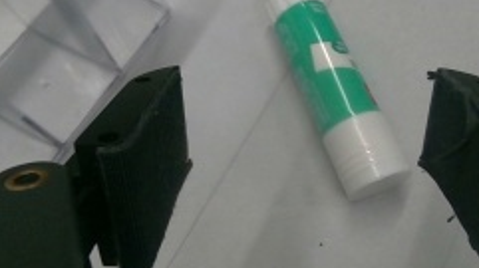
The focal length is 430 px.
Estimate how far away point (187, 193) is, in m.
0.175
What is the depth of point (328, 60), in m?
0.168
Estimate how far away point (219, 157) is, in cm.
18.1
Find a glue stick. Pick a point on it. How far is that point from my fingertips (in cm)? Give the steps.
Where the fingertips would meet: pixel (297, 120), depth ≈ 10.8 cm
Glue stick: pixel (358, 139), depth ≈ 15.6 cm
Ahead = object depth − fingertip depth = 15.6 − 10.8 = 4.8 cm
Right of the fingertips ≈ 2.4 cm
Down from the fingertips ≈ 0.5 cm
Straight-line distance = √(ahead² + right² + down²) = √(4.8² + 2.4² + 0.5²) = 5.4 cm
